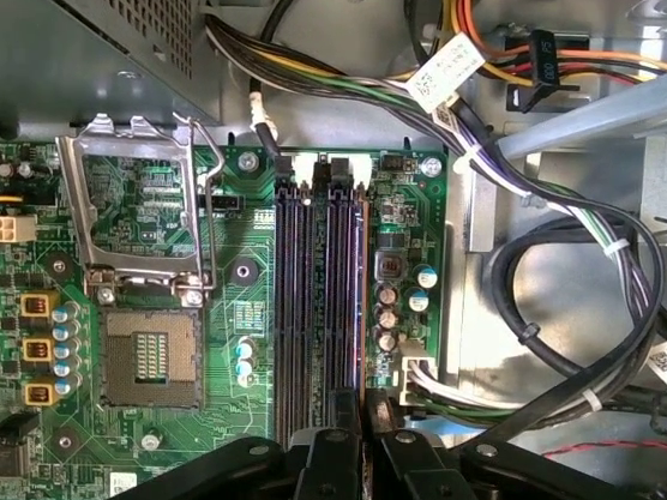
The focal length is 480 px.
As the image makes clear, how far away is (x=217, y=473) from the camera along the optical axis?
0.300 feet

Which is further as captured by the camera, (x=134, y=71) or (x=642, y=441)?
(x=642, y=441)

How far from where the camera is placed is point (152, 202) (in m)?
0.189

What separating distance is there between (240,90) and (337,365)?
0.384 feet

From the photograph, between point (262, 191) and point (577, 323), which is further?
point (577, 323)

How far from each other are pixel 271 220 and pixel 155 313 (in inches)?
2.41

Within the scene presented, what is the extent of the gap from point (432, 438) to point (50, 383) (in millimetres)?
156

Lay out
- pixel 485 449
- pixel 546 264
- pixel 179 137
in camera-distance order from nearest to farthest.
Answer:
pixel 485 449
pixel 179 137
pixel 546 264

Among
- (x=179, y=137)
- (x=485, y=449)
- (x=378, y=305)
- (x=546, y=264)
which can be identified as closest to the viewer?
(x=485, y=449)

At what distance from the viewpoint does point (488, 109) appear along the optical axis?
19.2cm

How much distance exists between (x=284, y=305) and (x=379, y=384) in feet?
0.166

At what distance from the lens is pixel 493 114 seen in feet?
0.630

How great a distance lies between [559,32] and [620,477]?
0.643ft

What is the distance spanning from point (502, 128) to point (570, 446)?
143mm

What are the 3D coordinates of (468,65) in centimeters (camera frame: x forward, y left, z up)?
(15.5, -4.4, 6.0)

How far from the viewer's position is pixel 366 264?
18.2cm

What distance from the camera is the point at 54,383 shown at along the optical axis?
0.189 meters

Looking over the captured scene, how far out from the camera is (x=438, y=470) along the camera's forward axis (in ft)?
0.300

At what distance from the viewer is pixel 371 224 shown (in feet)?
0.607

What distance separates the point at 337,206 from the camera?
0.180 meters

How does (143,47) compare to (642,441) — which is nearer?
(143,47)

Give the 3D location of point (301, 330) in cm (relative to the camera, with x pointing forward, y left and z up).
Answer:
(19.0, 1.3, -3.2)

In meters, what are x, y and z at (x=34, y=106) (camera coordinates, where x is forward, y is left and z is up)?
(0.159, 0.102, 0.049)
